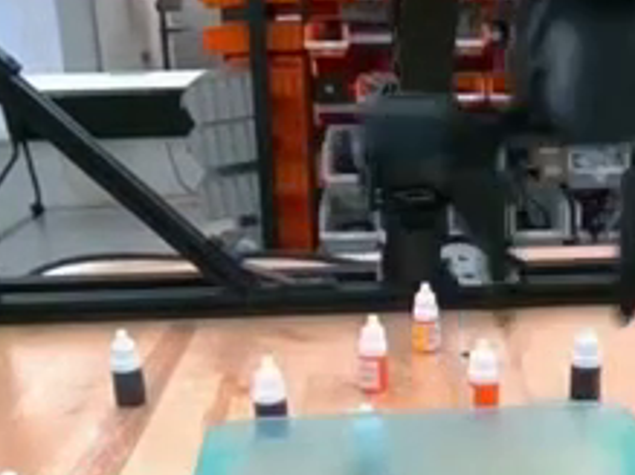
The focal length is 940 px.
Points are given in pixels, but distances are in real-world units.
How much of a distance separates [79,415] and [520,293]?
1.141ft

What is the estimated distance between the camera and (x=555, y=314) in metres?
0.709

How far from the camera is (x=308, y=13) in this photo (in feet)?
7.996

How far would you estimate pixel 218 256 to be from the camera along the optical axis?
2.448ft

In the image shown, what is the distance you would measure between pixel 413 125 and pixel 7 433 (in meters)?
0.334

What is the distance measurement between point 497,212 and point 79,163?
1.378 feet

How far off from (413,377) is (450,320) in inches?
4.27

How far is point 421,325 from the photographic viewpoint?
2.201 feet

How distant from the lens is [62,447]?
544 millimetres

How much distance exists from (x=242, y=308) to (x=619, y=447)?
414mm

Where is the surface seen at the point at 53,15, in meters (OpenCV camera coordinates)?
(-1.207, -1.011, 4.577)

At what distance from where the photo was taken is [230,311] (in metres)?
0.752

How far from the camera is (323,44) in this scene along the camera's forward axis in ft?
7.963

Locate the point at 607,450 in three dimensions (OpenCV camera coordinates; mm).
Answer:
(125, 92, 388)

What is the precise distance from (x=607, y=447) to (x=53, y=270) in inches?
22.94

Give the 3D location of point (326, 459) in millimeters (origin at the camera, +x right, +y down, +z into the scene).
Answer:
(4, 96, 398)

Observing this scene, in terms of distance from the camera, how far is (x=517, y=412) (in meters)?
0.392

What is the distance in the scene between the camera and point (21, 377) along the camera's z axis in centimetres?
65.3
